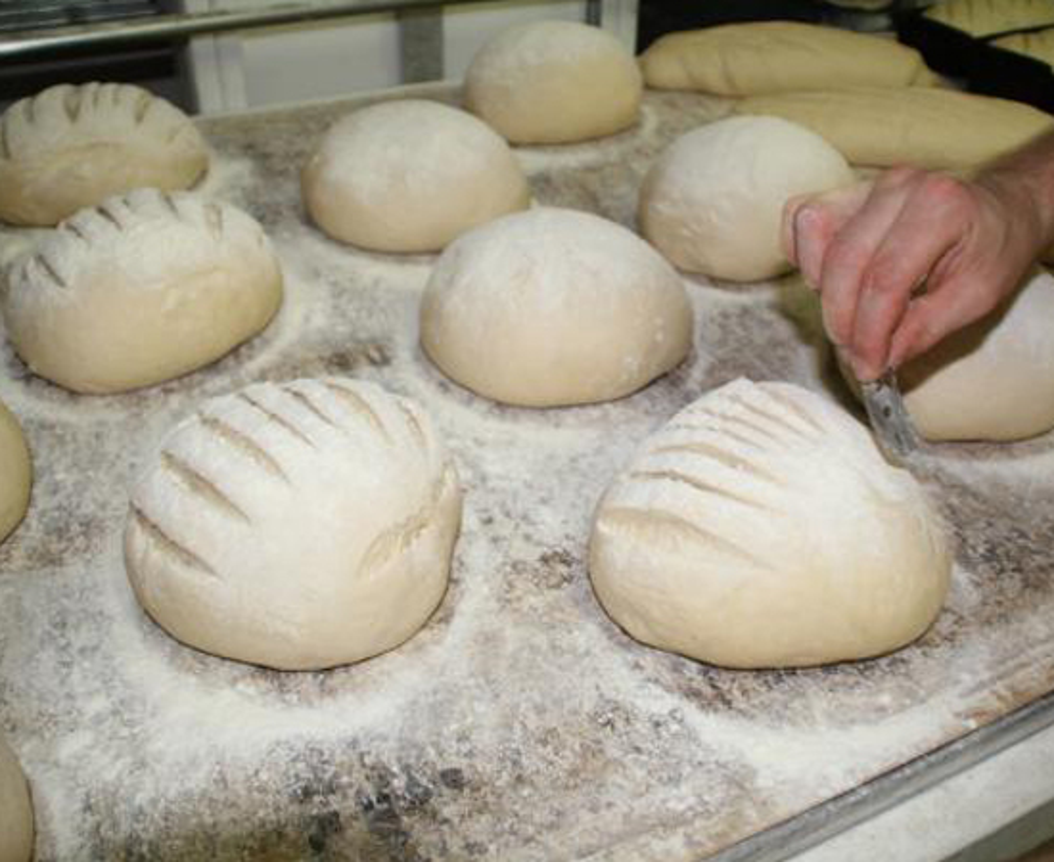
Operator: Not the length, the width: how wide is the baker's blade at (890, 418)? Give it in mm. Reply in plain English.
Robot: Something like 20 mm.
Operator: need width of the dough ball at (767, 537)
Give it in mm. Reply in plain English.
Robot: Probably around 177 mm.
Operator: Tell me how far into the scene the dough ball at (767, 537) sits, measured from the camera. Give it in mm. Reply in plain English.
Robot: Its depth is about 743 mm.
